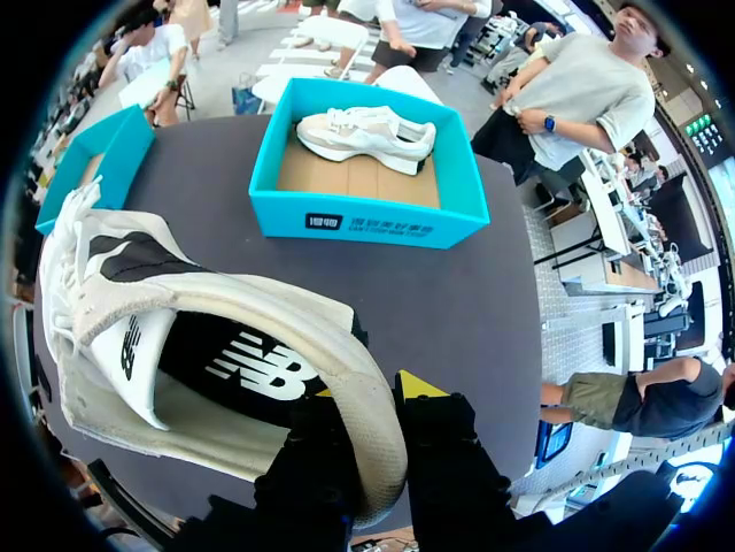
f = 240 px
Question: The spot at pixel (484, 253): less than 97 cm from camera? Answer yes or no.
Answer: Yes.

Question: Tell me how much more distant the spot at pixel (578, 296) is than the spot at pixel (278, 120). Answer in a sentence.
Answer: In this image, the spot at pixel (578, 296) is behind the spot at pixel (278, 120) by roughly 158.6 cm.

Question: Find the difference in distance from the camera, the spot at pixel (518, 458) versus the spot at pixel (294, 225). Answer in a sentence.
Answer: The distance from the camera to the spot at pixel (518, 458) exceeds that to the spot at pixel (294, 225) by 9.8 cm.

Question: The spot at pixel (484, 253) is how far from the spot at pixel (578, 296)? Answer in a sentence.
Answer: The vector from the spot at pixel (578, 296) to the spot at pixel (484, 253) has a length of 223.0 cm.

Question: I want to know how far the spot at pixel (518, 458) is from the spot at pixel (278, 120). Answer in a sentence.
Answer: The real-world distance between the spot at pixel (518, 458) and the spot at pixel (278, 120) is approximately 93.9 cm.

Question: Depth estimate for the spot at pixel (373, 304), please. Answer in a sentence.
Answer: The spot at pixel (373, 304) appears at a camera distance of 42.9 cm.

